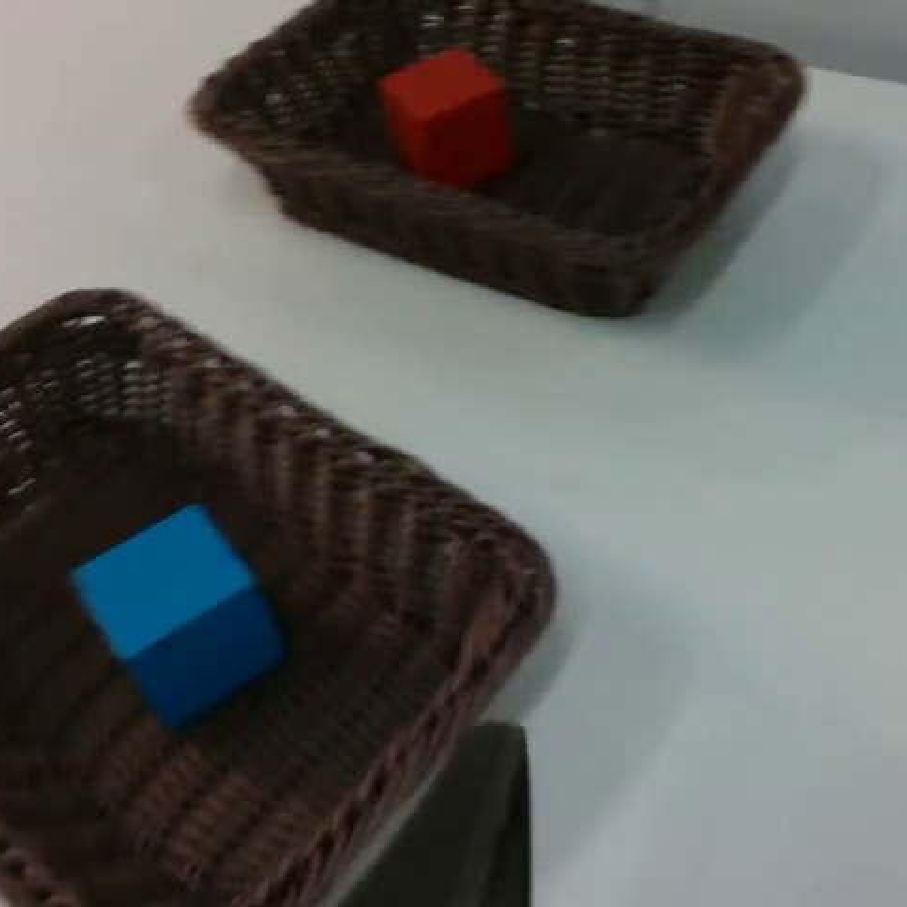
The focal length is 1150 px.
**Question:** Tell me the width of the small red block in the real world.
**Answer:** 6.3 centimetres

**Question:** The blue cube and the small red block: which is further from the camera?
**Answer:** The small red block

